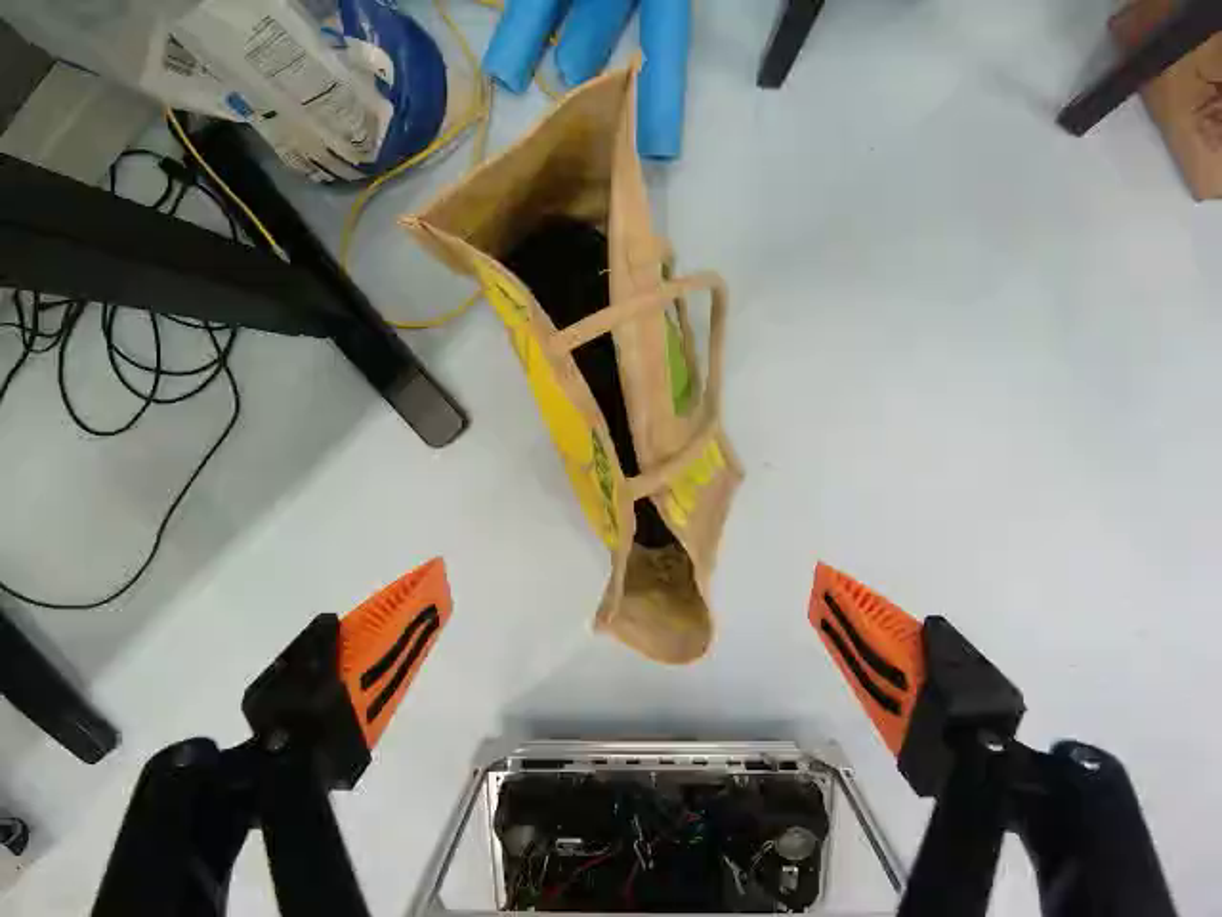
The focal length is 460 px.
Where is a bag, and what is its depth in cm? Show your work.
Location: (575, 170)
Edges: (518, 142), (715, 551)
Apparent size = √((715 - 518)² + (551 - 142)²) = 454 px
Actual size ≈ 39.2 cm
Depth = focal length × actual size / apparent size = 460 × 39.2 / 454 = 39.7 cm
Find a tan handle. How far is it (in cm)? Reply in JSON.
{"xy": [617, 314], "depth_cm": 36.2}
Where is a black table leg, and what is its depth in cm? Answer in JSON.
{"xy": [787, 48], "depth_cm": 54.4}
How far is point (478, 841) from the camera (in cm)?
78.9
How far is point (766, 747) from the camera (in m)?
0.69
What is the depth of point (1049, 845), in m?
0.10
